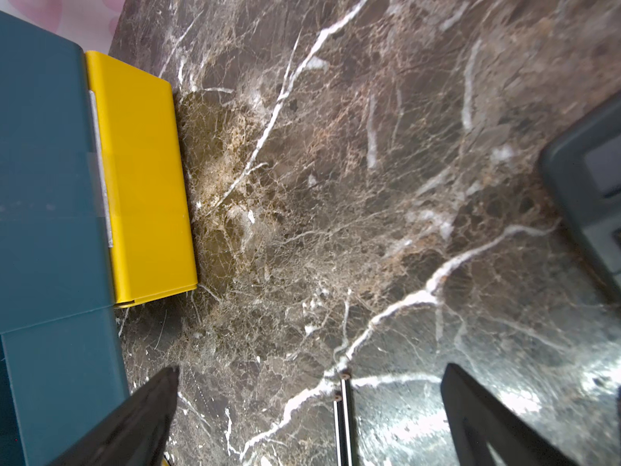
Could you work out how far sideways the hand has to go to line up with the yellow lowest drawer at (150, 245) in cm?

left by 13.8

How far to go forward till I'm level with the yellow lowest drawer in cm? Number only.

13.8

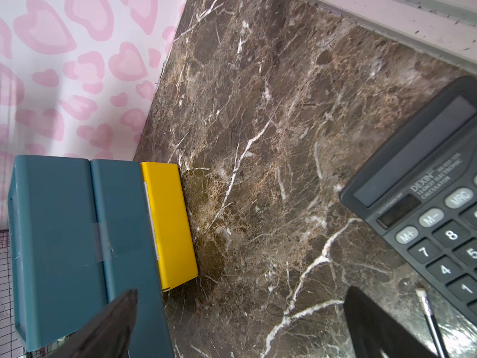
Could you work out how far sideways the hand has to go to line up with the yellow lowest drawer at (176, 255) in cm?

left by 10.2

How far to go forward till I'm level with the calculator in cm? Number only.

8.2

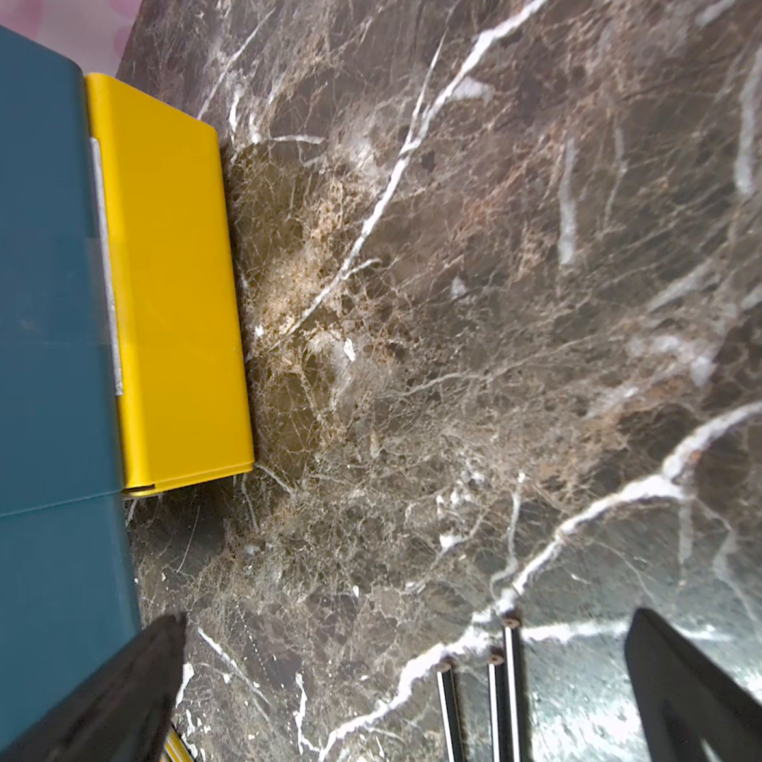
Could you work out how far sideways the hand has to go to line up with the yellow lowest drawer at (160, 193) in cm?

left by 13.4

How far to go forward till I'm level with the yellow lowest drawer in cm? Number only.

20.0

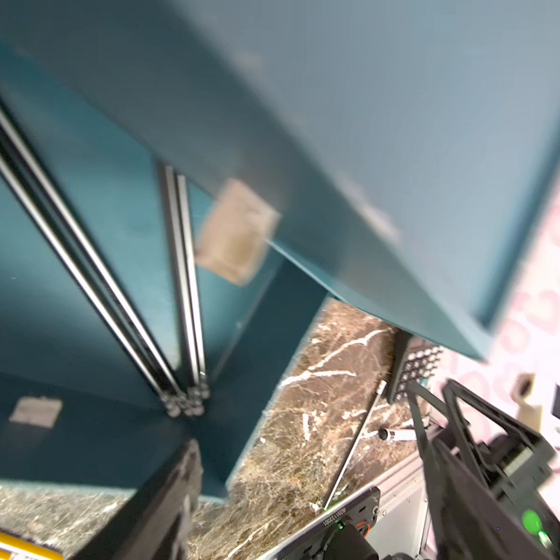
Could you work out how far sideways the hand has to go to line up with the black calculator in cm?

right by 16.0

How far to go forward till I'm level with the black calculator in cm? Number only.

31.6

